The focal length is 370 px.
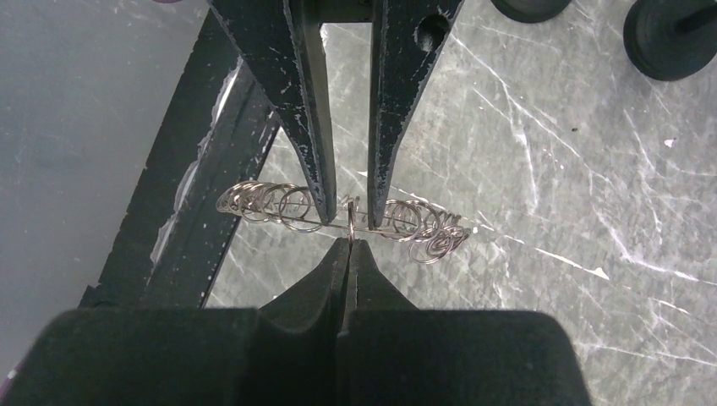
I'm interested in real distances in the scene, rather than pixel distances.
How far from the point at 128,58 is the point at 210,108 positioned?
105 millimetres

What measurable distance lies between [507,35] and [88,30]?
474 millimetres

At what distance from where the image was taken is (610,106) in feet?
1.425

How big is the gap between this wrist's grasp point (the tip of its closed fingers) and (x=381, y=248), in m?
0.282

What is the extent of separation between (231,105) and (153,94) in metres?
0.087

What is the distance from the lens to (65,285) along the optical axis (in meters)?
0.409

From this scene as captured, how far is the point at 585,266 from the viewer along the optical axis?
1.440 feet

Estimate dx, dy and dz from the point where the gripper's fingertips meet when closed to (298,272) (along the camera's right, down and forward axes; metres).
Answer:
(-0.071, 0.064, 0.275)

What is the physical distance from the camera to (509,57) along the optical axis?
42.7 cm

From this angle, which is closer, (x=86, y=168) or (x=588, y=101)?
(x=86, y=168)

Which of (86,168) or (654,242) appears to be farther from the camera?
(654,242)

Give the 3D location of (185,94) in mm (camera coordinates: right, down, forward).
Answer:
(-200, -119, 407)

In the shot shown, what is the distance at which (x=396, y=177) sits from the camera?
16.76 inches

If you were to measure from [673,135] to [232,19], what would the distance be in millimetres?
538

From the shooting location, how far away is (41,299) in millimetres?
409

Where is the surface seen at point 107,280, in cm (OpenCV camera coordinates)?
(-29.0, 8.9, 41.0)

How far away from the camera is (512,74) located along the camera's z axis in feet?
1.405

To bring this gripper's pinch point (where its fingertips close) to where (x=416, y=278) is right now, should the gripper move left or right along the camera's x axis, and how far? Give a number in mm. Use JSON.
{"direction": "right", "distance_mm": 66}

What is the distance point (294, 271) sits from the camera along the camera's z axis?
0.424 m

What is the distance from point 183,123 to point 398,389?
0.443m

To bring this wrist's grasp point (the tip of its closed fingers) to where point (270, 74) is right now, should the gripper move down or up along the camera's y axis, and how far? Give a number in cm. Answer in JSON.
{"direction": "up", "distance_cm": 5.2}

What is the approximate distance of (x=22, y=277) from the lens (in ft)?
1.337

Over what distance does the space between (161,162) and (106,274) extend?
0.461 feet

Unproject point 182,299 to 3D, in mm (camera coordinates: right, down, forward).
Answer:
(-209, 113, 417)
